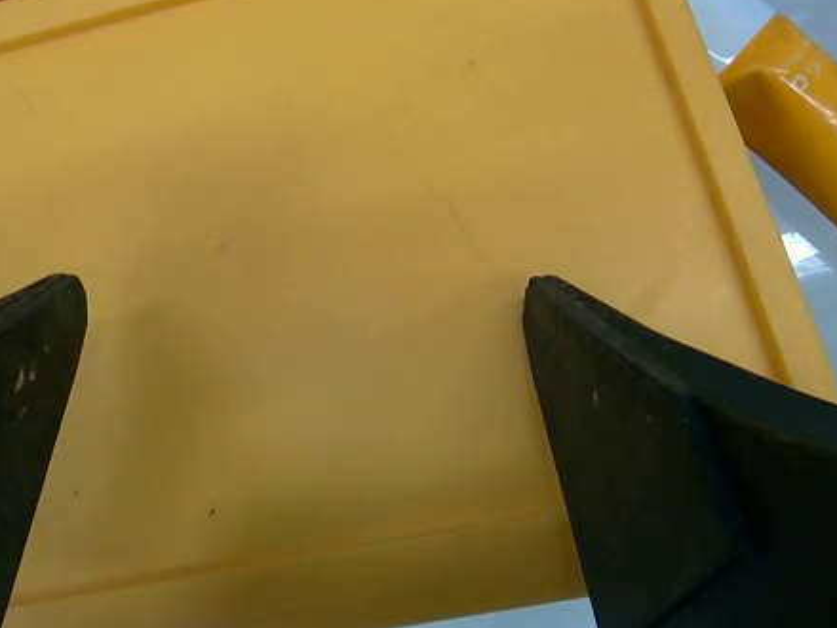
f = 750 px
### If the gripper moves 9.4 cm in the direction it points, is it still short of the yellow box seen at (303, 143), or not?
No.

